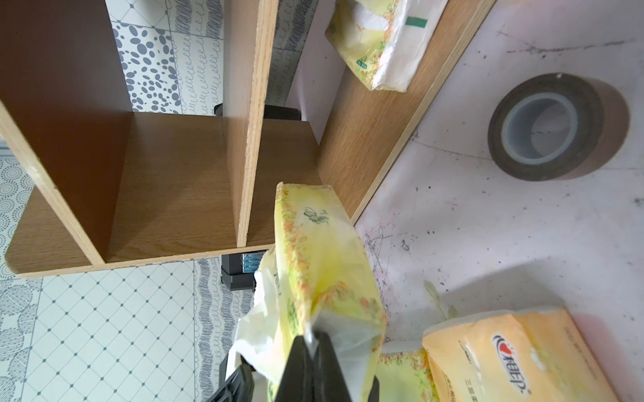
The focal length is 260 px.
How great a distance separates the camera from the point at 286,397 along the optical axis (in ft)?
0.210

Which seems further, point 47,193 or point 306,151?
point 306,151

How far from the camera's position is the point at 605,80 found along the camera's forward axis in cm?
15.0

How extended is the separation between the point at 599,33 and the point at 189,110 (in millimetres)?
767

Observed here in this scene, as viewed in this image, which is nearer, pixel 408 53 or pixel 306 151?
pixel 408 53

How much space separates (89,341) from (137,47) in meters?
0.639

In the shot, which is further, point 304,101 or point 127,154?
point 304,101

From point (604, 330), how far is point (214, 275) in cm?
77.4

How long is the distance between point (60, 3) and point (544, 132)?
1.246 feet

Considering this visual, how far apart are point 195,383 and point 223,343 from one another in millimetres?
101

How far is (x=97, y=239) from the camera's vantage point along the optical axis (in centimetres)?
25.8

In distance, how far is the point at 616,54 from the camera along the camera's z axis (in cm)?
14.6

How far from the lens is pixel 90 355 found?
1.938 ft

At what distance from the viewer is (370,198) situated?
1.126ft

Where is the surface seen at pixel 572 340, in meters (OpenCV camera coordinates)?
(0.144, 0.075, 0.159)

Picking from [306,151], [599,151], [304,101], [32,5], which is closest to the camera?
[599,151]

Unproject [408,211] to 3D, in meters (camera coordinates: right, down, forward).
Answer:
(0.095, 0.011, 0.294)

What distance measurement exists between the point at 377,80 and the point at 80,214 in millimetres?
290

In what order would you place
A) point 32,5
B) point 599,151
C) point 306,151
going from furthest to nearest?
1. point 306,151
2. point 32,5
3. point 599,151

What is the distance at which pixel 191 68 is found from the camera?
590mm

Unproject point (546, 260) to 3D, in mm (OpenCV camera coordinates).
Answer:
(147, 36, 180)

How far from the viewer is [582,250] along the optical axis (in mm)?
164

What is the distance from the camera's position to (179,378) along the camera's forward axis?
639mm
